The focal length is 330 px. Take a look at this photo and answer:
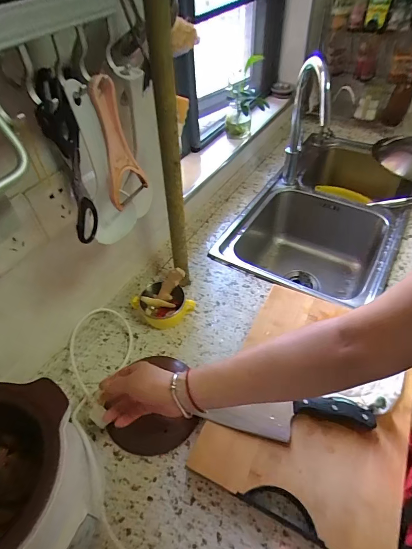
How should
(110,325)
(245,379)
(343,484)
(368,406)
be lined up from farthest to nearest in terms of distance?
(110,325), (368,406), (343,484), (245,379)

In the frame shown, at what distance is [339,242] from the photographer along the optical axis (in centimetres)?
107.6

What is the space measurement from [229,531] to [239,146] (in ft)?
3.028

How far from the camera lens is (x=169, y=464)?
0.521m

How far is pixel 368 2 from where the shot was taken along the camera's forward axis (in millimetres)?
1076

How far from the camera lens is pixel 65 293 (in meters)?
0.589

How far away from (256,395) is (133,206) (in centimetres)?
29.4

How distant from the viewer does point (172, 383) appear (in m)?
0.419

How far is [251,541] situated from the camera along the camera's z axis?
45.6 cm

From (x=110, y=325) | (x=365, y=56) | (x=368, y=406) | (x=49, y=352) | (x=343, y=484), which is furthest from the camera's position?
(x=365, y=56)

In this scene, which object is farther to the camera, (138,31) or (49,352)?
(49,352)

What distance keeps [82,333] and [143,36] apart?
0.502 metres

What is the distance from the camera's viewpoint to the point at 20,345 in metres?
0.544

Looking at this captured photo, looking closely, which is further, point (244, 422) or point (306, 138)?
point (306, 138)

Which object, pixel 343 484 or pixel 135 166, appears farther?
pixel 343 484

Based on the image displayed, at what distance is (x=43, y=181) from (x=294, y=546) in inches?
23.73

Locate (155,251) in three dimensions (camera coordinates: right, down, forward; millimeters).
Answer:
(-118, -54, 782)

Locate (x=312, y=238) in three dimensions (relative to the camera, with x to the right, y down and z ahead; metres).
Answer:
(0.353, -0.118, 1.095)

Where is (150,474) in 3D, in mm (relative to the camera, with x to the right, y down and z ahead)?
(-86, 310, 513)

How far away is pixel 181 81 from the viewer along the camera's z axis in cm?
81.7

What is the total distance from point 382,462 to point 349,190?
922 mm

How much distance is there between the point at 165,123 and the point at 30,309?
36.5 centimetres

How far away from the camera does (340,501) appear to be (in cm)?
46.3
